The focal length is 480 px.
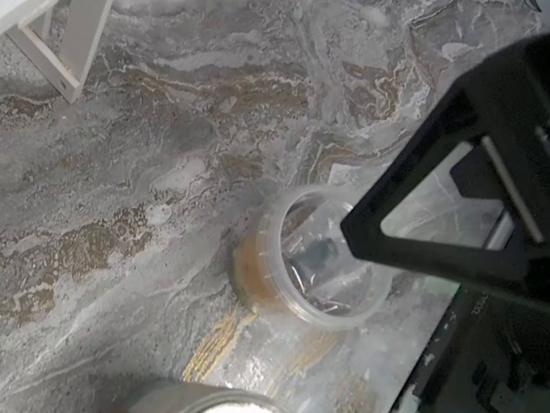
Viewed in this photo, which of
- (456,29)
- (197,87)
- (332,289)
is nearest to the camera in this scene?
(332,289)

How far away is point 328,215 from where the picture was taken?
281mm

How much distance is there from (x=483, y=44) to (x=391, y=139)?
0.137 metres

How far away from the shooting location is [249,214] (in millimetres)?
327

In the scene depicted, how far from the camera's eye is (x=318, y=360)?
1.069 feet

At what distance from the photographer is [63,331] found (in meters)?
0.250

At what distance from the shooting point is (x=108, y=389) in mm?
256

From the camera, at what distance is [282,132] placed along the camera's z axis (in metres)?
0.356

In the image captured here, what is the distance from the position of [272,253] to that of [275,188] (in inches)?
3.51

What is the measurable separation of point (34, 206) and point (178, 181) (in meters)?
0.093

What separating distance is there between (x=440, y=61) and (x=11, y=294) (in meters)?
0.369

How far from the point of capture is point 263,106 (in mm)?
354

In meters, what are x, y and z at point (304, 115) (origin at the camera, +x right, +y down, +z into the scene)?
(0.017, -0.061, 0.369)

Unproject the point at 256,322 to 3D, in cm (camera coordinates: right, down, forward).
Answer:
(-1.3, 6.5, 31.2)

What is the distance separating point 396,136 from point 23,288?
0.285 meters

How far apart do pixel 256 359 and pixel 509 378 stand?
16.2cm

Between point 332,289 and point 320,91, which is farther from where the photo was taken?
point 320,91

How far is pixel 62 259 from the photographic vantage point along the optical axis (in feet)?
0.848

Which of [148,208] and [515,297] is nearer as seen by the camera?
[515,297]

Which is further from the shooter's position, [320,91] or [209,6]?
[320,91]

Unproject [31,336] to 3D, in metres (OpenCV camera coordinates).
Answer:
(-0.129, 0.068, 0.240)

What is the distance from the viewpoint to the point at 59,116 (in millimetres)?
277

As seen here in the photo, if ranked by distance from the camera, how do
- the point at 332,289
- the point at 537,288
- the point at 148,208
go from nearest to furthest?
1. the point at 537,288
2. the point at 332,289
3. the point at 148,208
